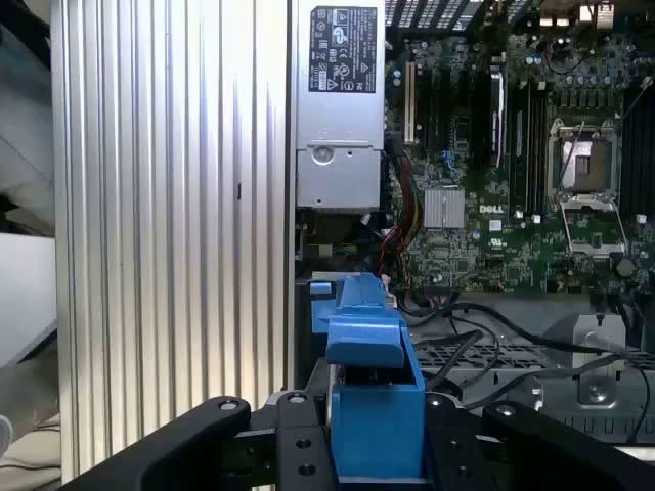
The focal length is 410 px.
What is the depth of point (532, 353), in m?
0.42
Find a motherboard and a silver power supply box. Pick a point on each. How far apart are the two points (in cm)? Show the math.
Motherboard: at (511, 174), depth: about 44.4 cm
Silver power supply box: at (342, 101), depth: about 30.4 cm
Difference across the image: about 19.3 cm
Depth difference = 44.4 - 30.4 = 14.0 cm
Total distance = sqrt(difference across the image^2 + depth difference^2) = sqrt(19.3^2 + 14.0^2) = 23.8 cm
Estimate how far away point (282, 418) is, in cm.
10.3
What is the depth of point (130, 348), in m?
0.48
